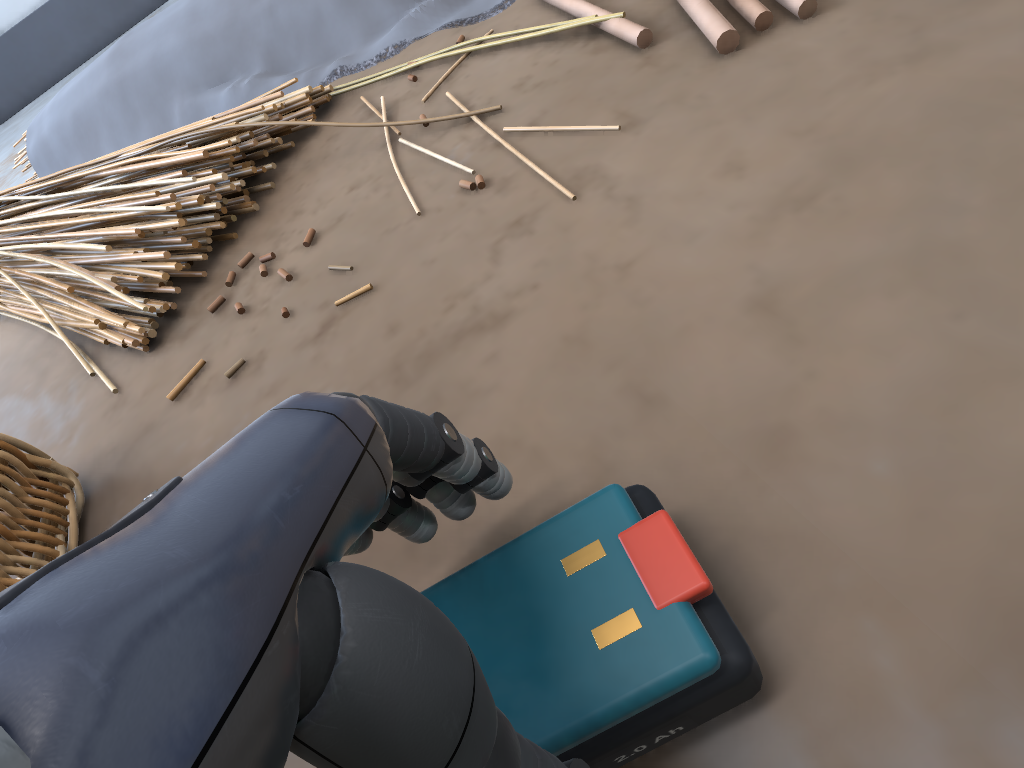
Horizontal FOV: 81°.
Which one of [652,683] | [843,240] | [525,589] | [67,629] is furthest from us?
[843,240]

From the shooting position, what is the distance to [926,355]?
0.227 metres

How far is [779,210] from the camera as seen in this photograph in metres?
0.300

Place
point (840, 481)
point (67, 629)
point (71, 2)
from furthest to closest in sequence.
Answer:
1. point (71, 2)
2. point (840, 481)
3. point (67, 629)

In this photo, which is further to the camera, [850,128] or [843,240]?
[850,128]

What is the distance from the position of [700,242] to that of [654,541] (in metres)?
0.185

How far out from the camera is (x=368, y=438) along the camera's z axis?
0.129m

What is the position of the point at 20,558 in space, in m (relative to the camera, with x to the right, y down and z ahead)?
(-0.286, 0.102, 0.349)

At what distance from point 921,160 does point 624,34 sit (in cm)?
26.2

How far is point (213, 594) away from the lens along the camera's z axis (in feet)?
0.249

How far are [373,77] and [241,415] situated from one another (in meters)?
0.448

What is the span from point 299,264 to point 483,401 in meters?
0.257

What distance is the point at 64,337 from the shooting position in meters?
0.558

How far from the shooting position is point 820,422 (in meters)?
0.229

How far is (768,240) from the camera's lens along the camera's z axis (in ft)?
0.958

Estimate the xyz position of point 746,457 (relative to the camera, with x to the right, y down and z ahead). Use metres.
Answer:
(0.092, 0.029, 0.234)

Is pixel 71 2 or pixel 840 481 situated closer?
pixel 840 481

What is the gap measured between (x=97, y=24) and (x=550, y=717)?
2415mm

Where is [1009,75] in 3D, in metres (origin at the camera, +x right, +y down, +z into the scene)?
(0.239, -0.148, 0.288)

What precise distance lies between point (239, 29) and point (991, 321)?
0.881m

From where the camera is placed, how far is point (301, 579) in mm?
91

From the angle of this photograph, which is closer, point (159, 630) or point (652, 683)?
point (159, 630)

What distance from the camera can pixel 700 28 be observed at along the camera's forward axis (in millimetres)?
417
